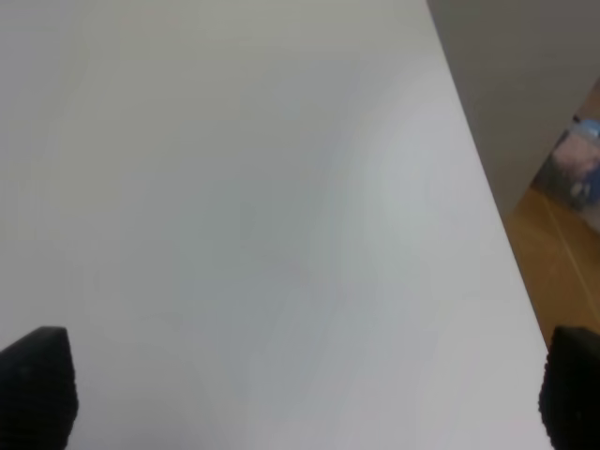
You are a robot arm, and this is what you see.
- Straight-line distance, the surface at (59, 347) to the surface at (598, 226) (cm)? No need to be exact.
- Just about 142 cm.
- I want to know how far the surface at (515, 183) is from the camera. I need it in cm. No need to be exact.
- 111 cm.
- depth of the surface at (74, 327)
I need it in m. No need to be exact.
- I'd estimate 0.34 m.
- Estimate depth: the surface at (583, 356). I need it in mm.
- I'd estimate 106 mm.
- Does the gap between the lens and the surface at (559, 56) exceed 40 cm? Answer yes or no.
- yes
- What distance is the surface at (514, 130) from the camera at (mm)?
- Roughly 980 mm from the viewpoint.
